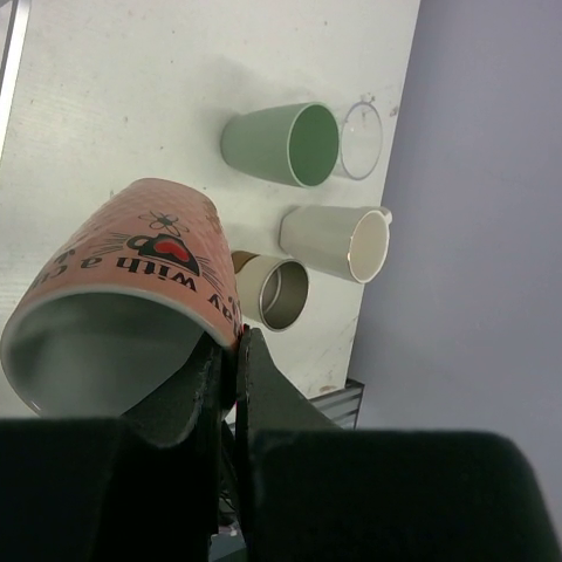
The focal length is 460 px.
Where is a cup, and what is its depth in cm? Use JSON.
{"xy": [287, 143], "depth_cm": 39.7}
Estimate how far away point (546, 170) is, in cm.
61.9
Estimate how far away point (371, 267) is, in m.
0.54
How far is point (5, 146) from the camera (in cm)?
33.6
